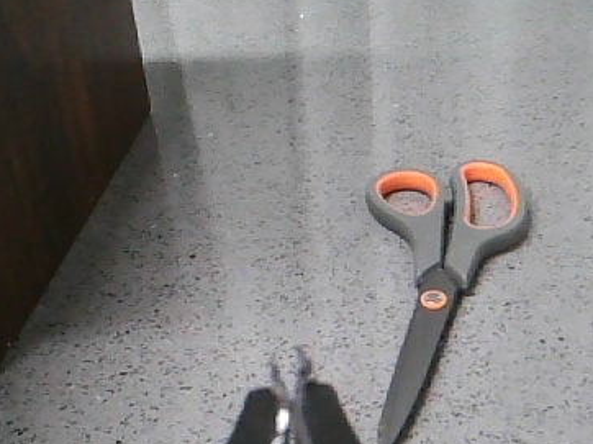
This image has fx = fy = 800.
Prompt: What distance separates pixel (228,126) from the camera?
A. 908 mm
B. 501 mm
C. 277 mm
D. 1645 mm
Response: B

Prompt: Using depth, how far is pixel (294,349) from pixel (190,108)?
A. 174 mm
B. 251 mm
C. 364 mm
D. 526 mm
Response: B

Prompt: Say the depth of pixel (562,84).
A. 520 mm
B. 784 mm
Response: A

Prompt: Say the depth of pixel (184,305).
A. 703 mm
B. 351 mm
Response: B

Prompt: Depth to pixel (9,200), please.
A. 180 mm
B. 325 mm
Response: B

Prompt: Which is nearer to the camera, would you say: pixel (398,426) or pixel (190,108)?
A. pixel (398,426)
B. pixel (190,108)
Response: A

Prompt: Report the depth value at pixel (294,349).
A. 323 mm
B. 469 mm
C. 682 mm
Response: A

